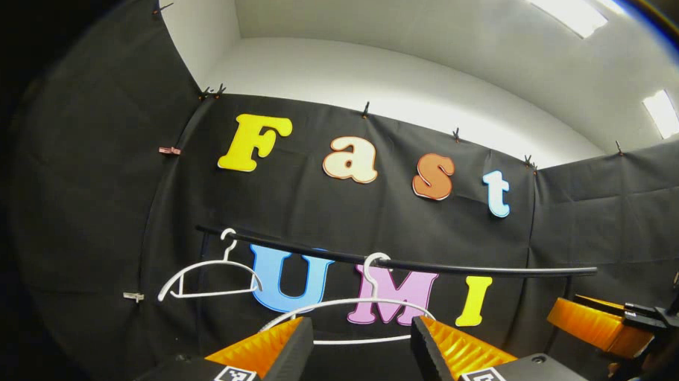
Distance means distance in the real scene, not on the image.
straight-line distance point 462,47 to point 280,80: 1.59 m
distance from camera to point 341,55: 1.80 m
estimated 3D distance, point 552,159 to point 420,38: 1.69 m
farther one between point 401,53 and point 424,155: point 401,53
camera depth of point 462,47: 1.55 m
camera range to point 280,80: 1.66 m
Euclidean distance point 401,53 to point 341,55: 0.57 m
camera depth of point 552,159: 1.45 m
